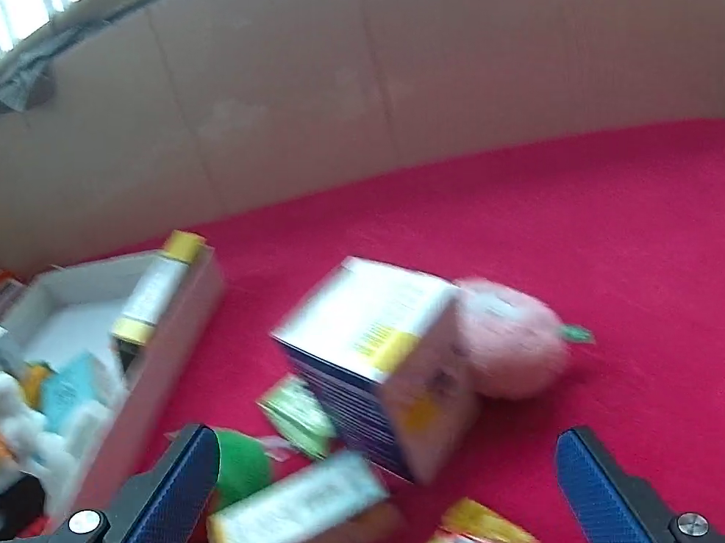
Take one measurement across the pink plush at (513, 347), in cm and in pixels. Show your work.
Real size ≈ 5.3 cm
Edges: (510, 287), (517, 400)
Apparent size = √((517 - 510)² + (400 - 287)²) = 113 px
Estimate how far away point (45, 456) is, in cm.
18.2
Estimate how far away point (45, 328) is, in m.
0.375
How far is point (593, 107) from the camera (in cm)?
41.4
